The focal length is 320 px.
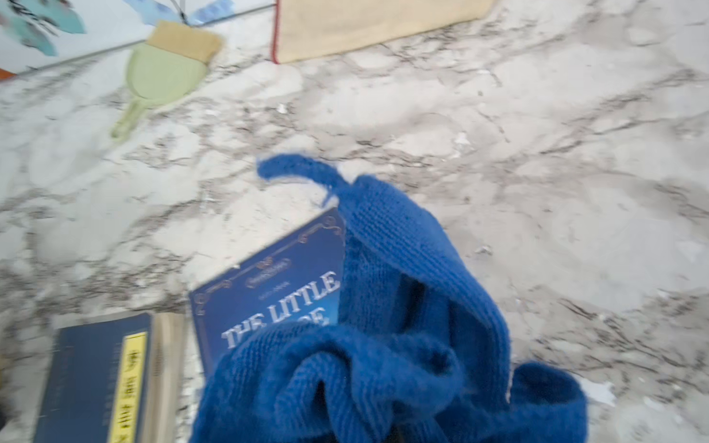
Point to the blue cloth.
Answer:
[390,357]

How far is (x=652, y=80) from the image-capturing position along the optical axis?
0.839 feet

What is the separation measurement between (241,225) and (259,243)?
0.087ft

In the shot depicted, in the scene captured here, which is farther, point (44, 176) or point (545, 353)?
point (44, 176)

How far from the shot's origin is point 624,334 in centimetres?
19.6

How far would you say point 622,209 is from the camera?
0.736 ft

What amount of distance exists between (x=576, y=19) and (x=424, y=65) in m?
0.13

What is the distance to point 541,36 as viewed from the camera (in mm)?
294

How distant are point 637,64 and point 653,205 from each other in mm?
116

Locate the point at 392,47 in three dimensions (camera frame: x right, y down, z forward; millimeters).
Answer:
(37, -158, 329)

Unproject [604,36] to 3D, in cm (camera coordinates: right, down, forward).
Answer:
(20.9, -14.3, 28.0)

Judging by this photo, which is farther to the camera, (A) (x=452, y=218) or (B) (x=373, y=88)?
(B) (x=373, y=88)

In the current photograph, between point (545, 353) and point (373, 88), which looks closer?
point (545, 353)

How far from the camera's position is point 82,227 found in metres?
0.33

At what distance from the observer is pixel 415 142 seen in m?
0.28

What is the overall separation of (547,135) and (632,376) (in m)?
0.17

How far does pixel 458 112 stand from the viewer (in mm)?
284

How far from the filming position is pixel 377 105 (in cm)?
30.6
